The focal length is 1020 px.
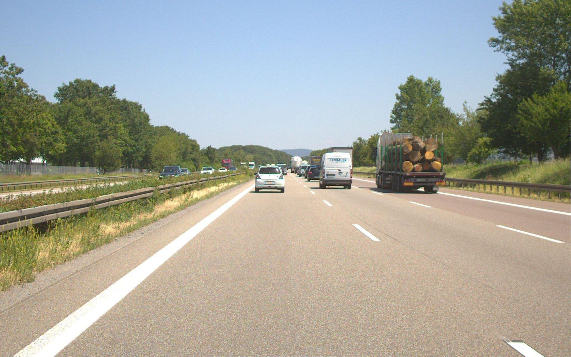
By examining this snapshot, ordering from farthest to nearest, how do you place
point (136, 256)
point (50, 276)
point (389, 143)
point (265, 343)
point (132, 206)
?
1. point (389, 143)
2. point (132, 206)
3. point (136, 256)
4. point (50, 276)
5. point (265, 343)

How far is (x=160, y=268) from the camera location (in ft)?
49.4

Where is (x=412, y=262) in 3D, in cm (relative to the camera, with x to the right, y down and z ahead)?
(209, 141, 1649)

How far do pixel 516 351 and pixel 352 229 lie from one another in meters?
16.0

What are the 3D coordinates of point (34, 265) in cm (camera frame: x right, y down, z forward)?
(-348, 125, 1422)

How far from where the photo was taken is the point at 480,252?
18.5 meters

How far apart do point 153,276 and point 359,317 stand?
4.82 m

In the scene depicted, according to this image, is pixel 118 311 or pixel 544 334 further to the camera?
pixel 118 311

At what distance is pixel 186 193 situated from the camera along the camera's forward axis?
43359 millimetres

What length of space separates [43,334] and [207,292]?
3380mm

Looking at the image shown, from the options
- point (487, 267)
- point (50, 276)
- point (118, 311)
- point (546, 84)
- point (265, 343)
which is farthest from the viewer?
point (546, 84)

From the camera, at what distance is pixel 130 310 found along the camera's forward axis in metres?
10.7

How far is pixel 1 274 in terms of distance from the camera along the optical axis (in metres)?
12.5

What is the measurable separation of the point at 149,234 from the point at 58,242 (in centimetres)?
505

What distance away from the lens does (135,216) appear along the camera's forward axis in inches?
1032

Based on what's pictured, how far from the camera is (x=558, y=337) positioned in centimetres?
924

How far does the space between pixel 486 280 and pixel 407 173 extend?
47.8 meters

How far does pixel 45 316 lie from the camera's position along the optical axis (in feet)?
33.4

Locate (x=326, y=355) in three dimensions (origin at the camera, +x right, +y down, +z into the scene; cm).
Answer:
(34, 144, 816)

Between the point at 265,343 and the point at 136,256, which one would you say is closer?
the point at 265,343

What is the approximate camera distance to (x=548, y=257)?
17605mm

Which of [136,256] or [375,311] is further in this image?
[136,256]

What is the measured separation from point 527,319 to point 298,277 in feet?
14.5
